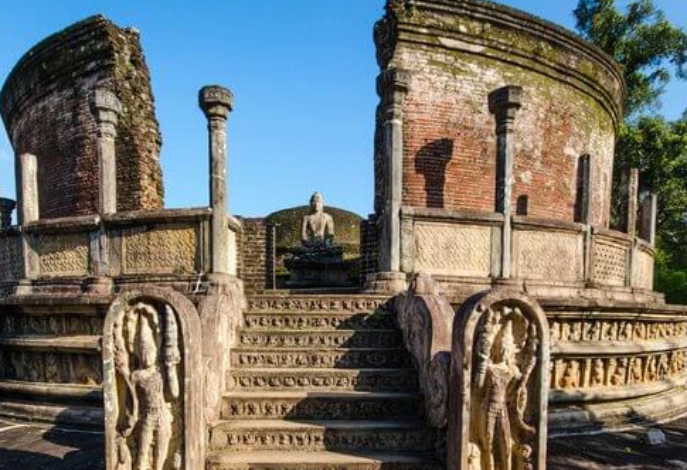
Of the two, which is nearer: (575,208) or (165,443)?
(165,443)

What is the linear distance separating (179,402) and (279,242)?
48.5ft

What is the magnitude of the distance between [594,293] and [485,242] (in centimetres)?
218

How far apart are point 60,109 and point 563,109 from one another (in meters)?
12.2

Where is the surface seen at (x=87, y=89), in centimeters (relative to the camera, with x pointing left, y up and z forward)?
(590, 331, 907)

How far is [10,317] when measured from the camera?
5.66m

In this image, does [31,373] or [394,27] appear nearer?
[31,373]

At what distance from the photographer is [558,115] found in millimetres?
10230

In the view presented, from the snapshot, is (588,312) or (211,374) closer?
(211,374)

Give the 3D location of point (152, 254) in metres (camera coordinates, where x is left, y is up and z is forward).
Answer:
(2.80, -0.29, 5.69)

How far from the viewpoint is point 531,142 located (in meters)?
9.84

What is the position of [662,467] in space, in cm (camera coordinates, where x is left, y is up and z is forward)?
(-323, -238, 419)

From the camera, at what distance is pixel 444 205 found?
8861 mm

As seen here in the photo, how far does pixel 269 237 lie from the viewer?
10.7m

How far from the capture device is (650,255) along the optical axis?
8765mm

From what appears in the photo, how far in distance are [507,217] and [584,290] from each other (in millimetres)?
1892

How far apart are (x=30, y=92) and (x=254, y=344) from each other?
398 inches

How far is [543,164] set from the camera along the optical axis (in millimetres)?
9969

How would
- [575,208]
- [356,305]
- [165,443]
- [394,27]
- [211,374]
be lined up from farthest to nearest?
[575,208], [394,27], [356,305], [211,374], [165,443]

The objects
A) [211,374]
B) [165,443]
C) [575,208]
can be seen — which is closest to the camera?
[165,443]

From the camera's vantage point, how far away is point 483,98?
30.7 ft

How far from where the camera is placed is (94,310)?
5.15 meters

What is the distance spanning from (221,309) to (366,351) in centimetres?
167
